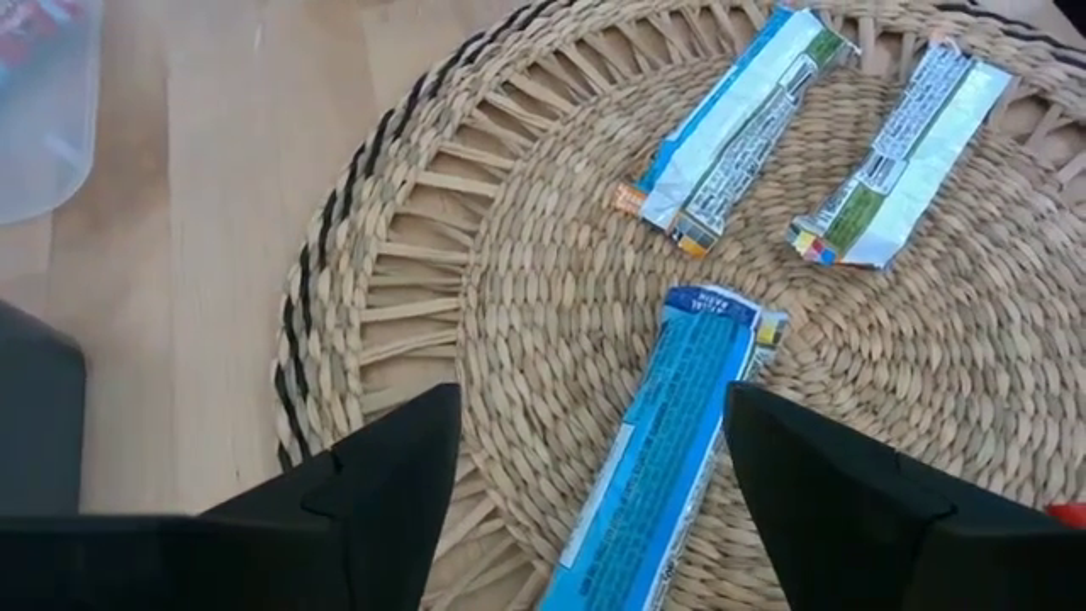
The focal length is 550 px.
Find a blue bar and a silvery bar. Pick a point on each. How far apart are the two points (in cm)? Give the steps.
Blue bar: at (669, 423), depth: about 17.0 cm
Silvery bar: at (898, 153), depth: about 19.9 cm
Offset across the image: about 13.0 cm
Depth offset = 19.9 - 17.0 = 2.9 cm
Straight-line distance = sqrt(offset across the image^2 + depth offset^2) = sqrt(13.0^2 + 2.9^2) = 13.3 cm
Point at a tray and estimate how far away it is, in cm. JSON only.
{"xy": [391, 340], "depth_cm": 20.5}
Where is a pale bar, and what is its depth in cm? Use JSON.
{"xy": [737, 117], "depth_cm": 21.1}
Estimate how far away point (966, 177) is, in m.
0.214
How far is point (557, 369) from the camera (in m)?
0.196
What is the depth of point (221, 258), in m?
0.226
